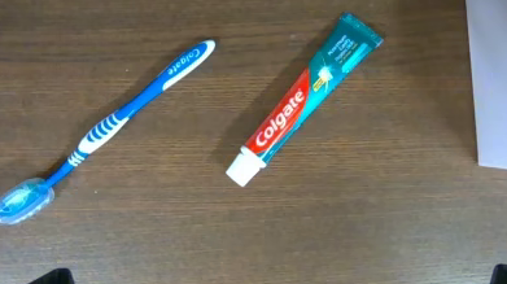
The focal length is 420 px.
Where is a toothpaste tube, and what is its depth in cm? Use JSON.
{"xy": [353, 42], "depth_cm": 29.9}
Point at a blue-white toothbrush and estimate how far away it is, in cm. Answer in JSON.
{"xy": [27, 199], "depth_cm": 28.0}
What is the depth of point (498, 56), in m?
0.277
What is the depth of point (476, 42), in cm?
30.4
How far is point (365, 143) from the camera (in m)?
0.310
